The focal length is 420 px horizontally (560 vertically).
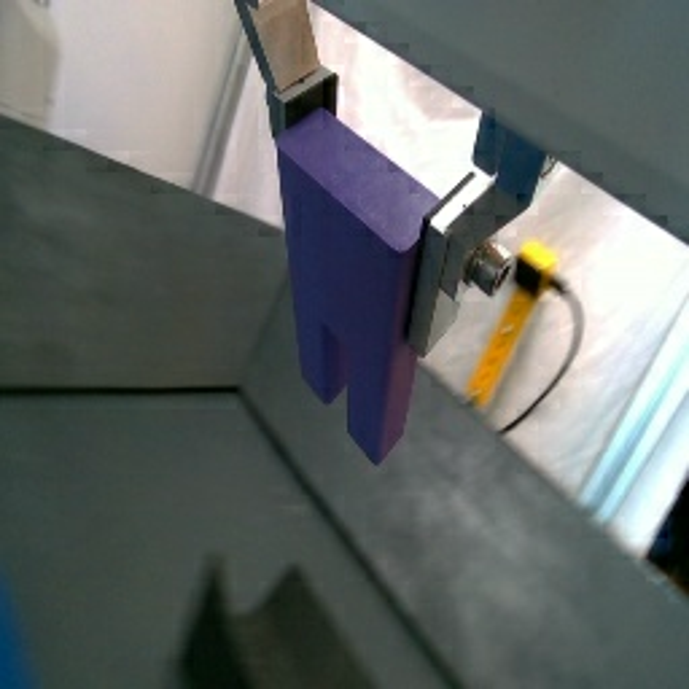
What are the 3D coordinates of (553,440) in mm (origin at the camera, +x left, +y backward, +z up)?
(-294, -567, -94)

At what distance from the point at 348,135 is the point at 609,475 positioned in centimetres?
52.6

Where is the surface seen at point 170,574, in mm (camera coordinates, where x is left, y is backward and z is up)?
(135, -342, -139)

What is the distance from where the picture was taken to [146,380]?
0.495 m

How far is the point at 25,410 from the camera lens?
39.0cm

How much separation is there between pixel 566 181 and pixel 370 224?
0.586 metres

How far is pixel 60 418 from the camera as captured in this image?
1.324 feet

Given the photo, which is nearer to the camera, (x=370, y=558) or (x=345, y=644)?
(x=345, y=644)

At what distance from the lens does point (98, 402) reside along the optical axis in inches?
17.59

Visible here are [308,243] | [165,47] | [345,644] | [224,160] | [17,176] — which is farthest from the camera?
[224,160]

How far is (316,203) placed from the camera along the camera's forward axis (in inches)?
4.92

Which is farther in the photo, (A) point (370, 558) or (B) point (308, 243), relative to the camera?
(A) point (370, 558)

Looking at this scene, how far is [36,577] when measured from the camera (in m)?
0.288

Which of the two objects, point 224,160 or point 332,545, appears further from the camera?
point 224,160

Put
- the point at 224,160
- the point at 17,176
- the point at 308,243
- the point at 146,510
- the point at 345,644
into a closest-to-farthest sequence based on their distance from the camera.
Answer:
1. the point at 308,243
2. the point at 345,644
3. the point at 146,510
4. the point at 17,176
5. the point at 224,160

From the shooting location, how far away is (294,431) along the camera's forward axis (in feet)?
1.821

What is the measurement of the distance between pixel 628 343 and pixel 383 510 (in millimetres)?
348

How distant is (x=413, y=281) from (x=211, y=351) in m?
0.494

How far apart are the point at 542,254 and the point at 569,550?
27.5 cm

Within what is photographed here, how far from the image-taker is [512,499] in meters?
0.477

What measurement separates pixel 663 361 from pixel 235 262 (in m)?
0.563

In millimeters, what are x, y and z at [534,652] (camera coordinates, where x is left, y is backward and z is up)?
(-191, -403, -221)

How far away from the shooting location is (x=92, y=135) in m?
0.835
